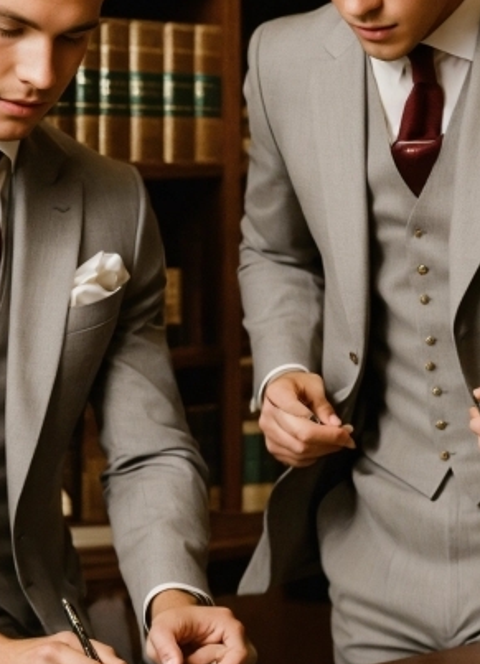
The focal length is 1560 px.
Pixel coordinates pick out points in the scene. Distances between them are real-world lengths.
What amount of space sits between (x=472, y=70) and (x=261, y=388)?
0.51m

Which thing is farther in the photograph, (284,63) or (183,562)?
(284,63)

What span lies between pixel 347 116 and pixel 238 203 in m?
1.01

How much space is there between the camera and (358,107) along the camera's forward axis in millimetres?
2081

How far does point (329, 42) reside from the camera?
7.08 ft

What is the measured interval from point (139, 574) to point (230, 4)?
1.56 meters

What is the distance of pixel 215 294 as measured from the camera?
3108 millimetres

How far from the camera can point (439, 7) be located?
200 centimetres

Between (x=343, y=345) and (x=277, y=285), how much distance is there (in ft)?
0.63

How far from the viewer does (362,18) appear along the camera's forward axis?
194 cm

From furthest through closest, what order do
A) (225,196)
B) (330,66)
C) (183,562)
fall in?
1. (225,196)
2. (330,66)
3. (183,562)

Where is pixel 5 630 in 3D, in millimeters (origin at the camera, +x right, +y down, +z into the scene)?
(-275, 350, 1833)

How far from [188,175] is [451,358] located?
3.73 ft

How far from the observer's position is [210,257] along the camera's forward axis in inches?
124

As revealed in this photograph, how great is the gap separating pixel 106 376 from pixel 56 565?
0.83ft

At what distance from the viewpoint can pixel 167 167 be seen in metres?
3.00

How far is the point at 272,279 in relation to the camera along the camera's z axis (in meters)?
2.23

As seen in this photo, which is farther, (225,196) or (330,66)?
(225,196)

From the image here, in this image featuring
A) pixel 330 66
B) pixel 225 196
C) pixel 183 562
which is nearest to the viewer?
pixel 183 562

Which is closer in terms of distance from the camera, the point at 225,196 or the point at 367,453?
the point at 367,453

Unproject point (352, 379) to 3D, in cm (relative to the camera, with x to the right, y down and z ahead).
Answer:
(15, 6, 204)

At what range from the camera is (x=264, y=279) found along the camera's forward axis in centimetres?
223

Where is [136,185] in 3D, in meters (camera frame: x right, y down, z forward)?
(-0.14, -0.19, 2.05)
